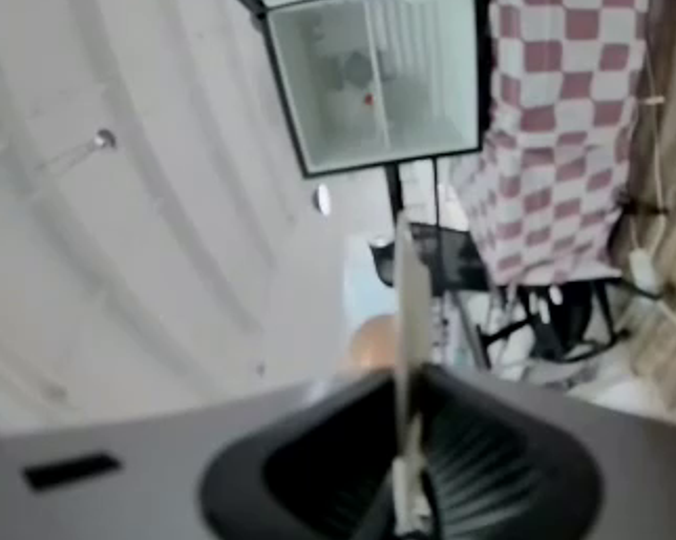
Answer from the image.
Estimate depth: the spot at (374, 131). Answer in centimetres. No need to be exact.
81 cm
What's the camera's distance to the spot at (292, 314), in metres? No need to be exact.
4.10 m
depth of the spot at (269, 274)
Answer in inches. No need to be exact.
176 in
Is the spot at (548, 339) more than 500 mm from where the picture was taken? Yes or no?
yes
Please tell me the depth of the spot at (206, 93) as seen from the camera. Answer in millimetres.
3597 mm
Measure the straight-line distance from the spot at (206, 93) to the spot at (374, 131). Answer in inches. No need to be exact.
149 in
